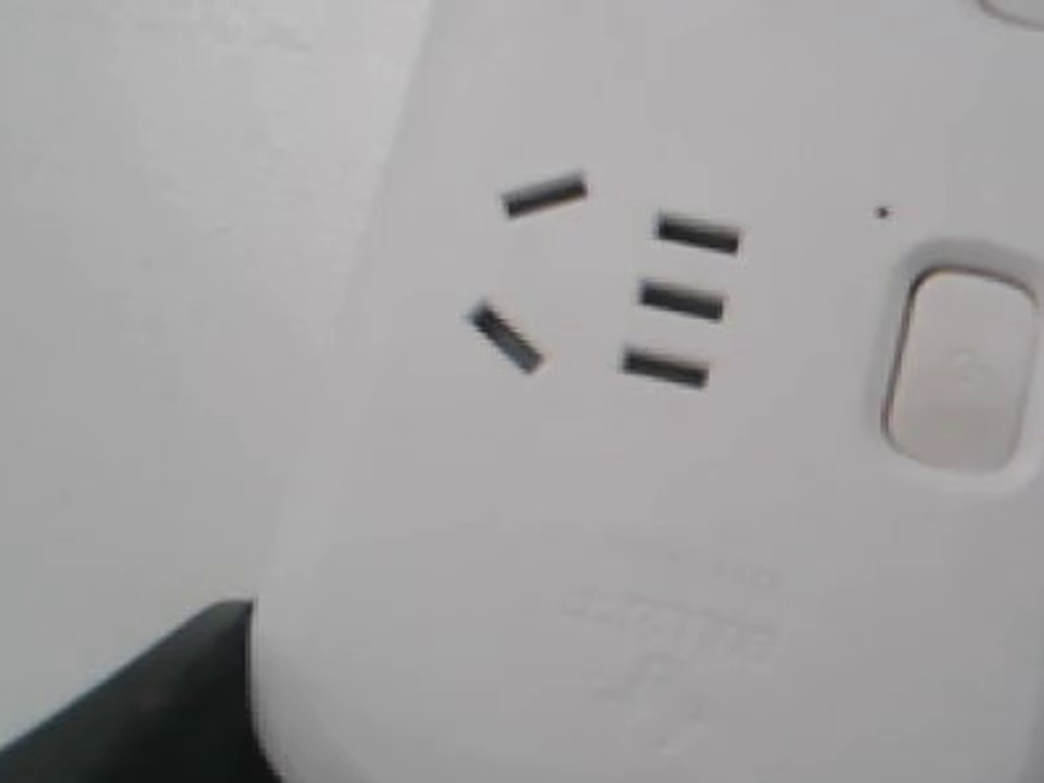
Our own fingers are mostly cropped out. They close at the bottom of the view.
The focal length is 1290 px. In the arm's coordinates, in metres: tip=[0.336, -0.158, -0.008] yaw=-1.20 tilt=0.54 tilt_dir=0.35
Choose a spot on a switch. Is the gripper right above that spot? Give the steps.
Switch: at (963, 367)
Spot straight below the gripper: (680, 746)
Error right in the picture ≈ 0.023 m
Error up in the picture ≈ 0.033 m
Picture right, in the arm's axes = (cos(yaw), sin(yaw)) = (cos(-1.20), sin(-1.20)) = (0.362, -0.932)
Picture up, in the arm's axes = (-sin(yaw), cos(yaw)) = (0.932, 0.362)
Move = error right × picture right + error up × picture up = 0.023 × (0.362, -0.932) + 0.033 × (0.932, 0.362) = (0.039, -0.009) m
New position = tip + move = (0.336, -0.158) + (0.039, -0.009) = (0.375, -0.167) m
Length of the move = √(0.039² + (-0.009)²) = 0.040 m
Lined up (within 0.02 m)? 0.040 ≥ 0.02, so no
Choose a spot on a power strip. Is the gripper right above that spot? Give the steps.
Power strip: at (694, 486)
Spot straight below the gripper: (680, 746)
Error right in the picture ≈ 0.000 m
Error up in the picture ≈ 0.022 m
Picture right, in the arm's axes = (cos(yaw), sin(yaw)) = (cos(-1.20), sin(-1.20)) = (0.362, -0.932)
Picture up, in the arm's axes = (-sin(yaw), cos(yaw)) = (0.932, 0.362)
Move = error right × picture right + error up × picture up = 0.000 × (0.362, -0.932) + 0.022 × (0.932, 0.362) = (0.021, 0.008) m
New position = tip + move = (0.336, -0.158) + (0.021, 0.008) = (0.357, -0.150) m
Length of the move = √(0.021² + 0.008²) = 0.022 m
Lined up (within 0.02 m)? 0.022 ≥ 0.02, so no
